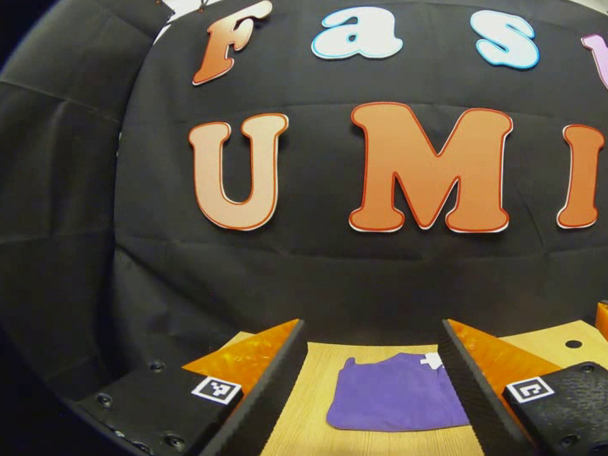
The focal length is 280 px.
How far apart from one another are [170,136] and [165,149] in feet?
0.150

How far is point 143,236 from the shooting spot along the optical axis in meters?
0.808

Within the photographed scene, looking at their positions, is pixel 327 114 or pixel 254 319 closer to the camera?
pixel 327 114

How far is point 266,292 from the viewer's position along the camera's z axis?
0.742 meters

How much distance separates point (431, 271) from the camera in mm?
582

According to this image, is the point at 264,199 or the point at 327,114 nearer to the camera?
the point at 327,114

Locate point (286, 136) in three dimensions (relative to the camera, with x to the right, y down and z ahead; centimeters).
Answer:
(-5.0, -24.4, 61.0)

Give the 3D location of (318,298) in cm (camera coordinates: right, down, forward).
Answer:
(3.2, 21.3, 69.8)

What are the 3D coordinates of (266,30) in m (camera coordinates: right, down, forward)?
(-0.158, -0.638, 0.594)

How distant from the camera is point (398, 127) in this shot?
51.6 centimetres

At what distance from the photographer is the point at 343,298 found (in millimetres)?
676

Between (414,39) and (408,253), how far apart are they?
23.85 inches

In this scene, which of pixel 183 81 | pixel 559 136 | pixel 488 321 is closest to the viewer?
pixel 559 136

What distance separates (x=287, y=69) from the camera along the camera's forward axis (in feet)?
1.930

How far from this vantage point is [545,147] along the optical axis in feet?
1.341

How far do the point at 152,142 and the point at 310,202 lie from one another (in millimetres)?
594

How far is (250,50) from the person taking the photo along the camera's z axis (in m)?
0.618

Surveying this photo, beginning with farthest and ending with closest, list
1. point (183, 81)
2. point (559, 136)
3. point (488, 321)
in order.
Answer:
point (183, 81) > point (488, 321) > point (559, 136)

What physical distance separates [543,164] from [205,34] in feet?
3.694

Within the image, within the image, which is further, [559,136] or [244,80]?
[244,80]

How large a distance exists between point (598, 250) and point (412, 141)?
25.38 inches

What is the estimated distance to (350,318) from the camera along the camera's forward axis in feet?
2.270

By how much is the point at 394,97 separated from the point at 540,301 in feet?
2.428
